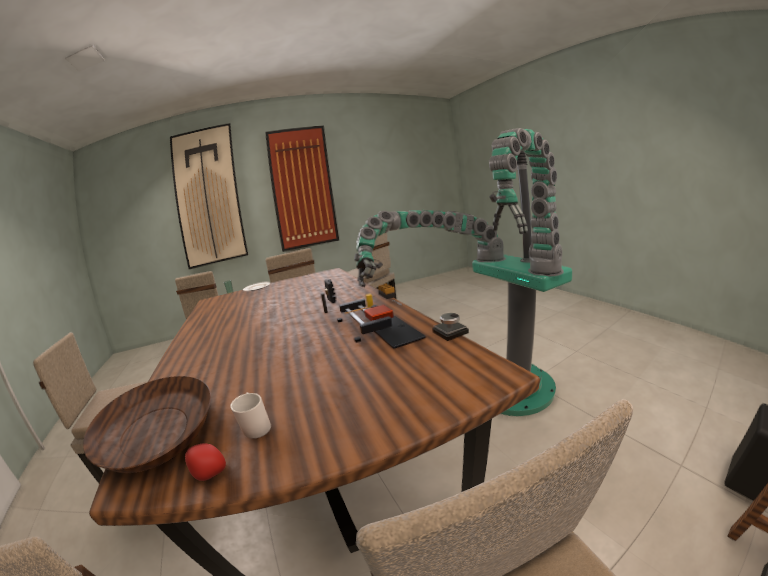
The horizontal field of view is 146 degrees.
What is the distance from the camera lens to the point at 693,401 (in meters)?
1.095

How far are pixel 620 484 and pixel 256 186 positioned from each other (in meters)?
4.461

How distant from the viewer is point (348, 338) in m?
1.123

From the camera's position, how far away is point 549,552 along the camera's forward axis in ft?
1.315

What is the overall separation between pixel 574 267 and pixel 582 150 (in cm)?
140.4

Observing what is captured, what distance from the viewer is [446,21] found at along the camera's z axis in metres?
1.978

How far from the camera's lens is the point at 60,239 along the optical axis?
6.882ft

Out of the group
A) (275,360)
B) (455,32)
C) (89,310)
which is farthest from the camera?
(89,310)

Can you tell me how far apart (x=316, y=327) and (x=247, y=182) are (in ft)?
10.145

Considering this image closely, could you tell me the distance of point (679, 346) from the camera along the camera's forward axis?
1653 mm

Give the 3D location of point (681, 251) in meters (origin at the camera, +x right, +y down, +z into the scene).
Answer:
(2.816, -0.345, 1.834)

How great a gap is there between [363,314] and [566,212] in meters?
3.041

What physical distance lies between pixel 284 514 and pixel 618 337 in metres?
2.810

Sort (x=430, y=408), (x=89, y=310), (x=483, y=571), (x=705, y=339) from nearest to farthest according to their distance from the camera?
(x=483, y=571) < (x=430, y=408) < (x=705, y=339) < (x=89, y=310)

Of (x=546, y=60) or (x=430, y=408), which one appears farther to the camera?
(x=546, y=60)

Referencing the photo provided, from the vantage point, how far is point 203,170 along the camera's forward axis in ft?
10.180

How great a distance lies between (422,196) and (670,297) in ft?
12.156

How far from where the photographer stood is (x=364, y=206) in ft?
13.808

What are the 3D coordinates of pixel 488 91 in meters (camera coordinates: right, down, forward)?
(1.524, -2.866, 3.554)

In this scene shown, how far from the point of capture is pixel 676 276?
1.930 m

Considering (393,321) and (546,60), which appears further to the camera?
(546,60)

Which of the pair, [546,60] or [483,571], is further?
[546,60]

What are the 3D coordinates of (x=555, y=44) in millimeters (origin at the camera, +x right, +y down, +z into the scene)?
(1911, -2713, 2175)
